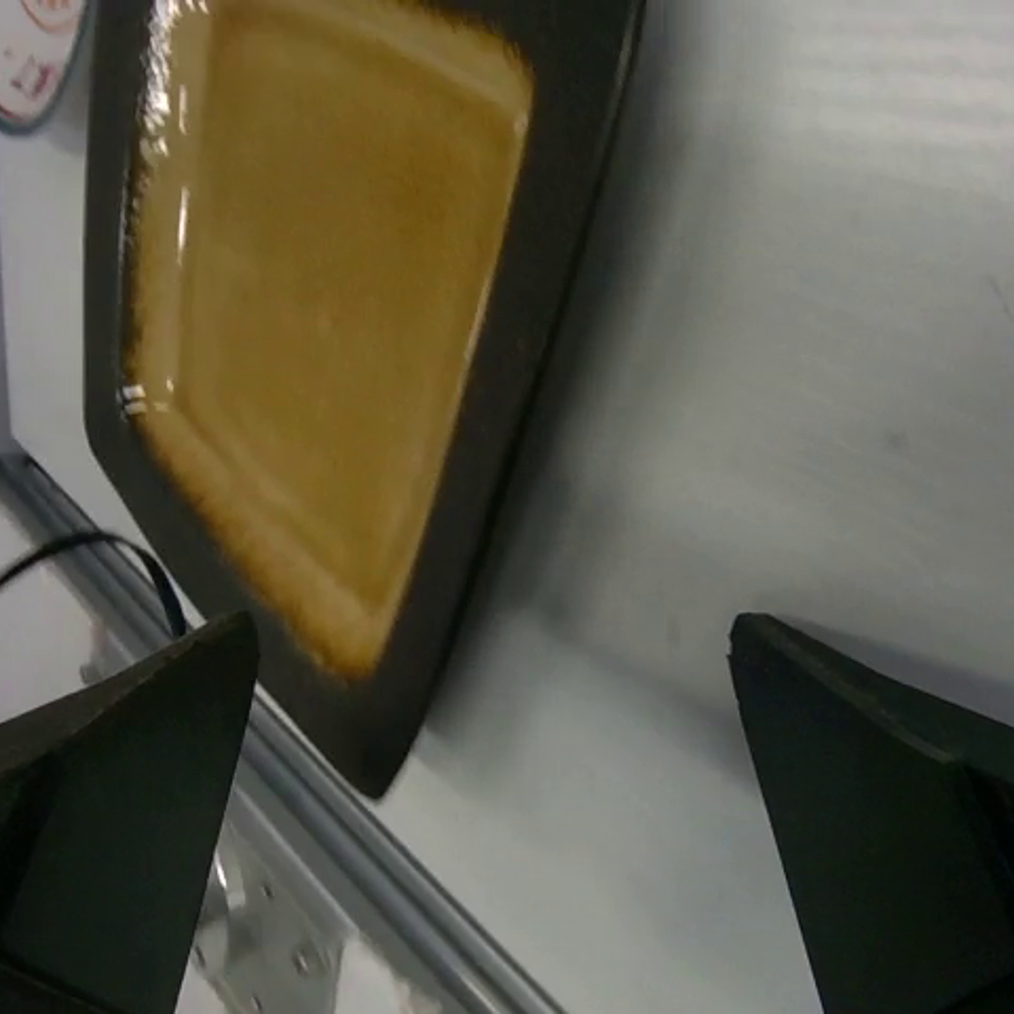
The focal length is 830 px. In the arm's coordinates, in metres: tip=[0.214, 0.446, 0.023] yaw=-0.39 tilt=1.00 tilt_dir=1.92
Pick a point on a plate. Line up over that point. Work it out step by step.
Plate: pixel (326, 317)
Going straight down, the gripper lands at: (605, 607)
Error right in the picture ≈ -0.081 m
Error up in the picture ≈ 0.062 m
Picture right, in the arm's axes = (cos(yaw), sin(yaw)) = (cos(-0.39), sin(-0.39)) = (0.925, -0.380)
Picture up, in the arm's axes = (-sin(yaw), cos(yaw)) = (0.380, 0.925)
Move = error right · picture right + error up · picture up = -0.081 · (0.925, -0.380) + 0.062 · (0.380, 0.925) = (-0.051, 0.088) m
New position = tip + move = (0.214, 0.446) + (-0.051, 0.088) = (0.163, 0.534) m
Length of the move = √((-0.051)² + 0.088²) = 0.102 m
Lined up to begin with (within 0.02 m)? 0.102 ≥ 0.02, so no
